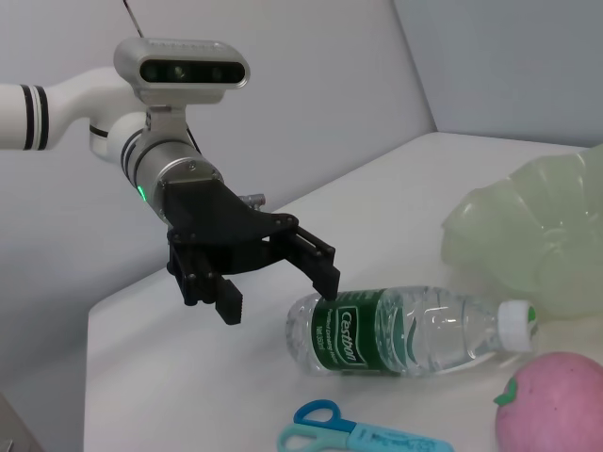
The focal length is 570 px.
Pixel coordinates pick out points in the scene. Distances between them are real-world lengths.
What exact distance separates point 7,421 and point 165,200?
148.1cm

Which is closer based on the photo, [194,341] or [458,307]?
[458,307]

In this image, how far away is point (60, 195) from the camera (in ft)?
2.528

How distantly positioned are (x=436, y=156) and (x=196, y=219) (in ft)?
1.681

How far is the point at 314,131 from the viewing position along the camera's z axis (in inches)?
34.56

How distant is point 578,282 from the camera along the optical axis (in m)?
0.414

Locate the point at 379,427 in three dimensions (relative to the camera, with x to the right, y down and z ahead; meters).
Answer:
(0.046, 0.128, 0.365)

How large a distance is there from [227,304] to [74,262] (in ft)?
1.800

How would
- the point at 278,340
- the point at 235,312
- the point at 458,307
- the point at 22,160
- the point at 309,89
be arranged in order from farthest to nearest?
the point at 309,89 → the point at 22,160 → the point at 278,340 → the point at 458,307 → the point at 235,312

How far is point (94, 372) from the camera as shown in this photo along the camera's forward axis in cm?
61.6

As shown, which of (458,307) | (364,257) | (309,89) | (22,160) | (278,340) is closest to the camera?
(458,307)

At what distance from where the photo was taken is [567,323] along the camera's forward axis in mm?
396

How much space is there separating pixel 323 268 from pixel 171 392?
0.236 metres

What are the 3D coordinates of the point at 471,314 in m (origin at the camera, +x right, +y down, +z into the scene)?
(0.107, 0.057, 0.374)

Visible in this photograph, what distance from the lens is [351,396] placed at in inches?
16.30

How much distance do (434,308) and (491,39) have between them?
0.456 m

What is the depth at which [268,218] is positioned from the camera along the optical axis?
1.261ft

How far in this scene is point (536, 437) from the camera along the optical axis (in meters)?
0.274

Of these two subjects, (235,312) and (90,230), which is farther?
(90,230)

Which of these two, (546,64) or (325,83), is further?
(325,83)

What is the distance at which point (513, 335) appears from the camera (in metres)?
0.357

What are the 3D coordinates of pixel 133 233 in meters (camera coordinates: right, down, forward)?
(-0.250, 0.008, 0.820)

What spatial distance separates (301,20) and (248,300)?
1.418 feet
